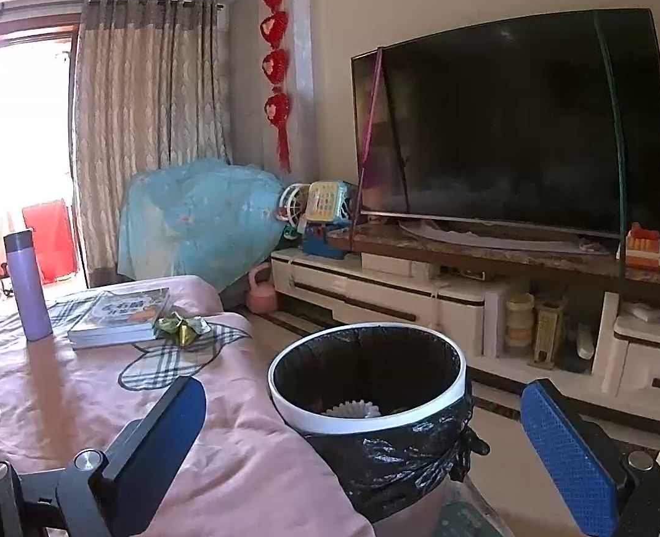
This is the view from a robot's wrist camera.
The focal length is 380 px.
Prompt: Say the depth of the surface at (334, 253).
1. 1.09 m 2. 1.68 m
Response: 2. 1.68 m

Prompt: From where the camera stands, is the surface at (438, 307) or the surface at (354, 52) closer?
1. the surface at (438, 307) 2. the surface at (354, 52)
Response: 1. the surface at (438, 307)

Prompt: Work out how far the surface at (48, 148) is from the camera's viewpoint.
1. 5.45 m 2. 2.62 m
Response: 2. 2.62 m

